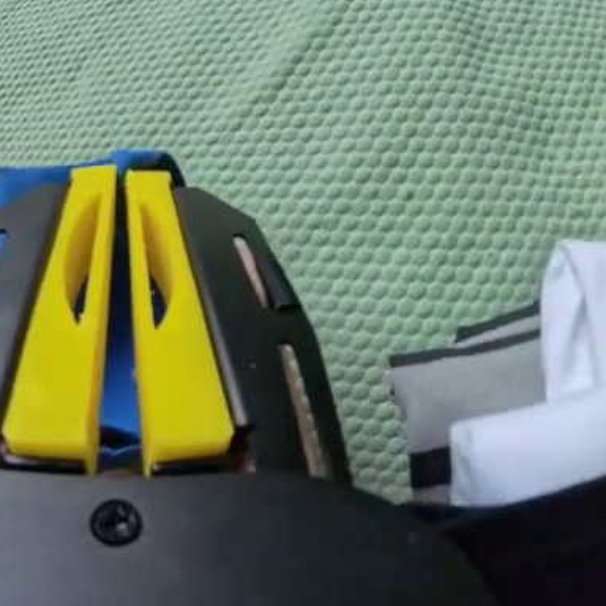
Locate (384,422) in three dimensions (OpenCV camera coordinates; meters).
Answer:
(0.034, 0.048, 0.184)

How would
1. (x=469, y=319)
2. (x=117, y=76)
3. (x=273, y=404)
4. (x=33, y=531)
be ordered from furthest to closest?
(x=117, y=76), (x=469, y=319), (x=273, y=404), (x=33, y=531)

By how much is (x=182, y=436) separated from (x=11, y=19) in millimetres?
321

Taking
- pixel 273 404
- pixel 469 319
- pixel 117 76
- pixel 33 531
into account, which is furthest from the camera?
pixel 117 76

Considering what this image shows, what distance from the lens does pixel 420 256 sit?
18.6 cm

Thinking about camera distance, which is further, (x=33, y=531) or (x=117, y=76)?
(x=117, y=76)

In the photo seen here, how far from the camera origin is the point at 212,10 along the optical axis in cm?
20.6

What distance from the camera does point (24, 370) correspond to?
0.204 feet

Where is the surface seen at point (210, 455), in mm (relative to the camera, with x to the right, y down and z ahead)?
(-13, 24, 68)

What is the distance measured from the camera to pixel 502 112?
189mm

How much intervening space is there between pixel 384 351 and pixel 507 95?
12.8cm

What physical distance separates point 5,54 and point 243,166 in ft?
0.659

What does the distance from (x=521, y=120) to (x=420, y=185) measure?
2.38 inches

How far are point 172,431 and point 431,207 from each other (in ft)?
0.502

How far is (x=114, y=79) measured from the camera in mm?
208

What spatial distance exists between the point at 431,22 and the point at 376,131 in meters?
0.068

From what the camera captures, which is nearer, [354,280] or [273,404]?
[273,404]

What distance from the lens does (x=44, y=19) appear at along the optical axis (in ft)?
0.709

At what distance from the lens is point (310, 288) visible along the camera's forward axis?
0.189m

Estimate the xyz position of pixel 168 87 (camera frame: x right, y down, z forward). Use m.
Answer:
(-0.066, -0.112, 0.204)

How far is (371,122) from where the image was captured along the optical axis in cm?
19.1

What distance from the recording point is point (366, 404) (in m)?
0.185

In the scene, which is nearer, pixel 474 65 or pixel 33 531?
pixel 33 531
